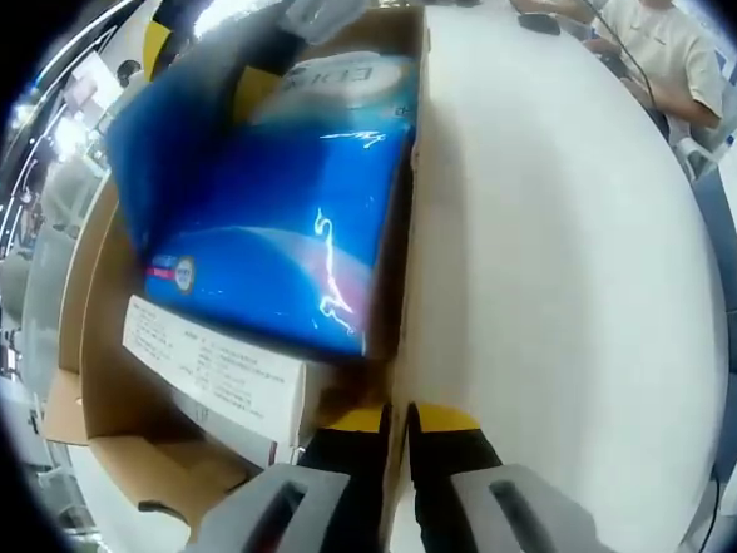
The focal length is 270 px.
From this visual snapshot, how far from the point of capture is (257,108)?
0.133 metres

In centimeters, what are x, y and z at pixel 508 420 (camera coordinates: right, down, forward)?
(6.7, 7.0, 10.2)

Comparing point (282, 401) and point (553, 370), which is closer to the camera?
point (282, 401)

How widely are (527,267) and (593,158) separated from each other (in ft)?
0.408

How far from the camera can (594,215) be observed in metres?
0.121

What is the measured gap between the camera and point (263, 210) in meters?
0.098

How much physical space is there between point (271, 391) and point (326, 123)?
0.382 ft

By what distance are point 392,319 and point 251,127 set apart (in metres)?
0.133

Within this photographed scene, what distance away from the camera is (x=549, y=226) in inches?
4.97

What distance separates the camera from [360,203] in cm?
9.2

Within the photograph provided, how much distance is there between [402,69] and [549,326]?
0.165 m

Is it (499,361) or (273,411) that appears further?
(499,361)

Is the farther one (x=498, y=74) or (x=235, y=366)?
(x=498, y=74)

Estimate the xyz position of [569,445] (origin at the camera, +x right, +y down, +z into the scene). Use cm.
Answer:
(10.5, 9.0, 8.8)

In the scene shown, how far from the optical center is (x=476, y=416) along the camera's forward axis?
106mm

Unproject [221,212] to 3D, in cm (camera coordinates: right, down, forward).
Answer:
(-6.7, -2.9, 10.4)

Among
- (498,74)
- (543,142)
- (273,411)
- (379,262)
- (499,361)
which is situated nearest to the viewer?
(273,411)

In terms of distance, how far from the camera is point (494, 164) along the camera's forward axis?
14.6 centimetres

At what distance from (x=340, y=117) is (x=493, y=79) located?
0.179 m

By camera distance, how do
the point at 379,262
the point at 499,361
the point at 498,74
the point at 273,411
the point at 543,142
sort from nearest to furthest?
the point at 273,411 < the point at 379,262 < the point at 499,361 < the point at 543,142 < the point at 498,74

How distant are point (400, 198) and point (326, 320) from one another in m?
0.056

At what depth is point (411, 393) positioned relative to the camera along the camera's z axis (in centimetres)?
11.6

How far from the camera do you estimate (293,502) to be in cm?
4.7
